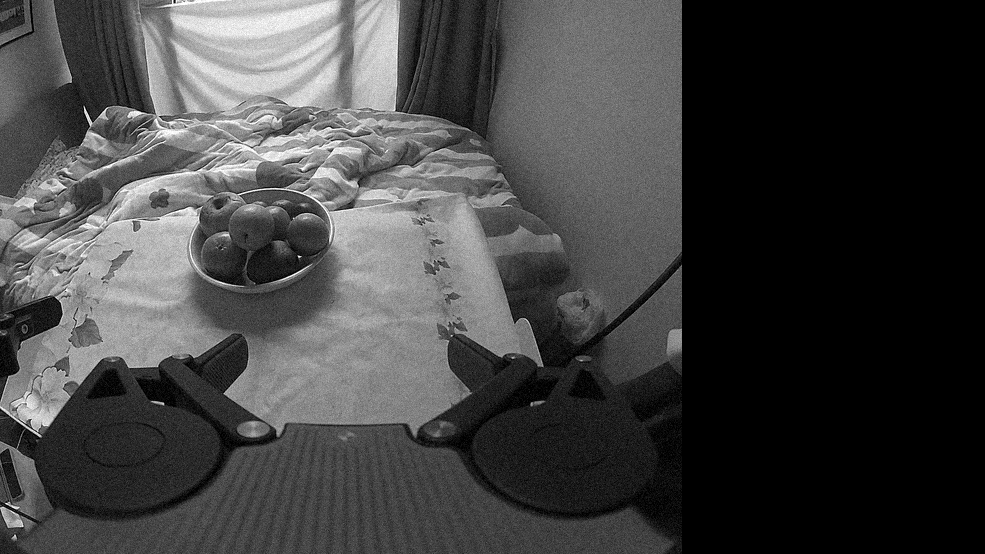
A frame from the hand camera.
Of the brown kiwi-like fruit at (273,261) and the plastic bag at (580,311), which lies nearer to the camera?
The brown kiwi-like fruit.

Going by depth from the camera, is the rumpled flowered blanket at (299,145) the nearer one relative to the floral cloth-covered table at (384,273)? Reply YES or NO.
NO.

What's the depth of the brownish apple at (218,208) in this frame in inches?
About 15.8 inches.

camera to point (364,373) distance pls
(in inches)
About 12.2 inches.

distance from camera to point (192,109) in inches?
About 56.6 inches.

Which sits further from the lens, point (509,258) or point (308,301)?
Point (509,258).

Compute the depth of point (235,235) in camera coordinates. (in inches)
About 13.7 inches.

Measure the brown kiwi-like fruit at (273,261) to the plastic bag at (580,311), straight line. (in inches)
About 30.2 inches.

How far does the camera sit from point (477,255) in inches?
About 16.3 inches.

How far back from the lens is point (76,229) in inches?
About 29.6 inches.

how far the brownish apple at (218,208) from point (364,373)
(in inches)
About 11.1 inches.

